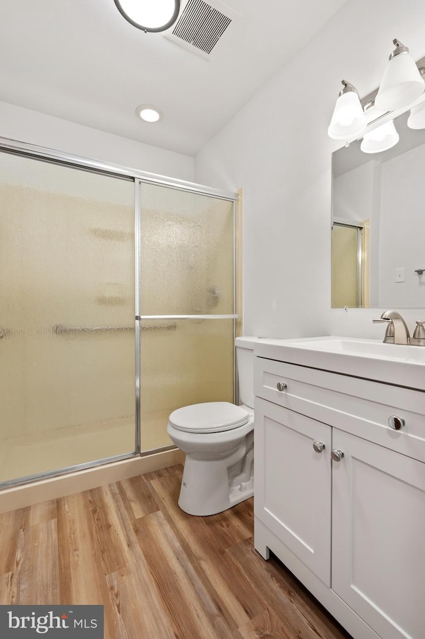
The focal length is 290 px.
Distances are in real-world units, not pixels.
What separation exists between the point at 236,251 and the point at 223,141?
0.88 metres

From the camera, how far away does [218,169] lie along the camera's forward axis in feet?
7.75

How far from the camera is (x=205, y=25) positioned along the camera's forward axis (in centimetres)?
146

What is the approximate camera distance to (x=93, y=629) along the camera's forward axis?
917 mm

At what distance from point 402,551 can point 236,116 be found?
248cm

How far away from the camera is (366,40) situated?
1271mm

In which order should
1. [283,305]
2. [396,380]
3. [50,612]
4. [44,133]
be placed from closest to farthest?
[396,380], [50,612], [283,305], [44,133]

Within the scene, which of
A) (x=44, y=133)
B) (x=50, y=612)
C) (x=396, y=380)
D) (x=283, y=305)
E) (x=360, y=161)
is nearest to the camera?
(x=396, y=380)

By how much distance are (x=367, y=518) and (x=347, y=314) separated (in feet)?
2.77

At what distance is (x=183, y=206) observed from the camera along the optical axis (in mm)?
2002

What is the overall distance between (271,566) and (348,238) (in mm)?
1414

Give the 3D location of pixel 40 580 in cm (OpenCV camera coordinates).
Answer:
(-64, 97, 109)

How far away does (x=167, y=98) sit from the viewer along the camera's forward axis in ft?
6.46

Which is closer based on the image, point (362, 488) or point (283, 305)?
point (362, 488)

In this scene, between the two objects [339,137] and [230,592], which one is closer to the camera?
[230,592]

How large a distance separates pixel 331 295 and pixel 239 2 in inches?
56.1

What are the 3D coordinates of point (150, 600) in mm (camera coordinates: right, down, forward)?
(-214, 968, 1013)

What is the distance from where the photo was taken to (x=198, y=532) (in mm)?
1331

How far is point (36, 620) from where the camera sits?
95 centimetres

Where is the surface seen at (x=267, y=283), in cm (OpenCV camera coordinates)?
(36, -23, 188)

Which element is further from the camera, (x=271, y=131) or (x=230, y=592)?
(x=271, y=131)

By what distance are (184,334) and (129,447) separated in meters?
0.79

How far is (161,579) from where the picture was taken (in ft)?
3.59
